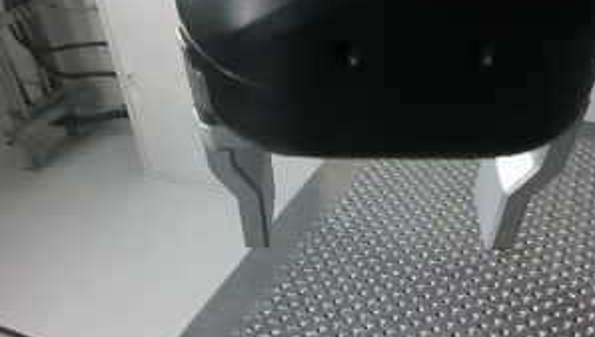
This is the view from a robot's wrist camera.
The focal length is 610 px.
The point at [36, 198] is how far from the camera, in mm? approximately 2125 millimeters
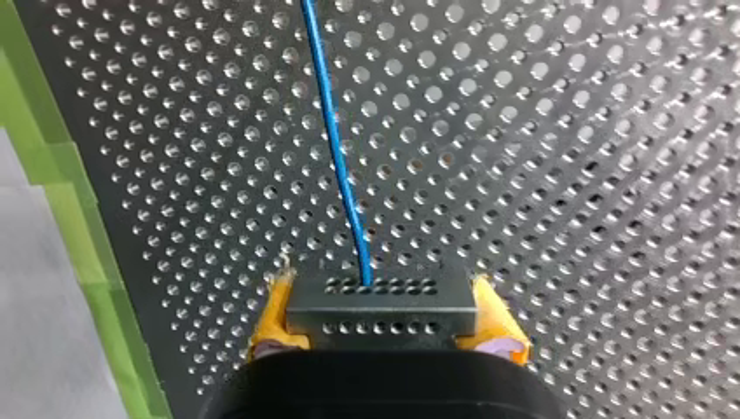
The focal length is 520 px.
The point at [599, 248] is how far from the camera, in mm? approximately 322 millimeters
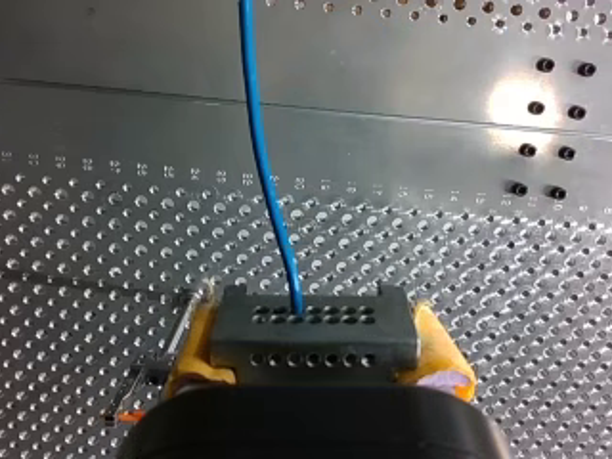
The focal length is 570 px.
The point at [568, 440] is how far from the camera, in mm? approximately 508 millimeters
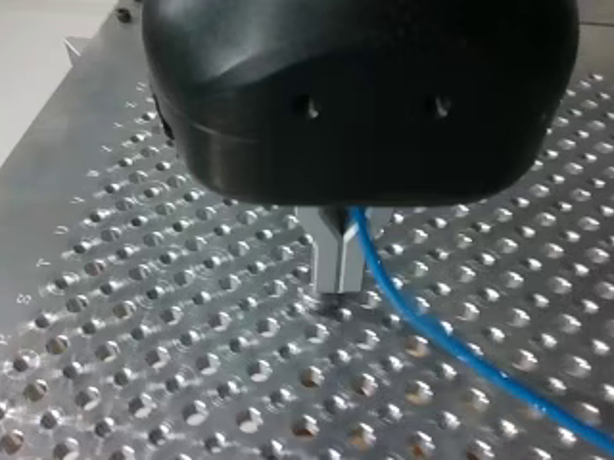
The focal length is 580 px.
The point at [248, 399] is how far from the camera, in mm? approximately 213 millimeters
